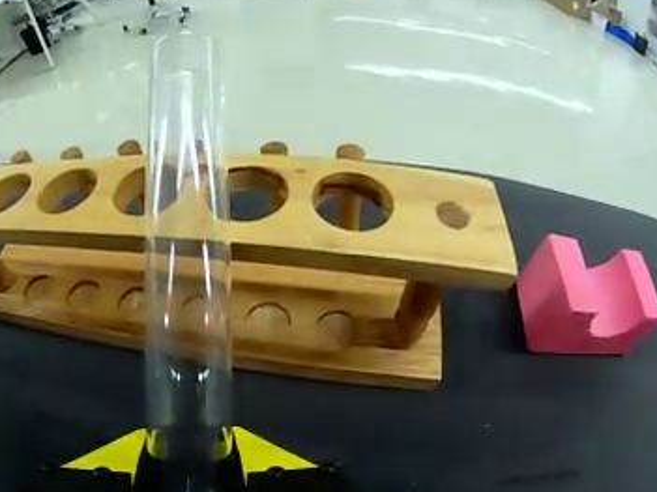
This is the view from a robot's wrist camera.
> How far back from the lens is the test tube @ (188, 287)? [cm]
8.8 cm.
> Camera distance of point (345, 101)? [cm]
It's about 183.9 cm away.
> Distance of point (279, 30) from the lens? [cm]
Estimated at 244.1 cm.
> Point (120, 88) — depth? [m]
1.936 m, roughly.
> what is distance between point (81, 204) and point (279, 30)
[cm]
Somewhere around 276.7 cm.
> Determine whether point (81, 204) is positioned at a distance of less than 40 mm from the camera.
no
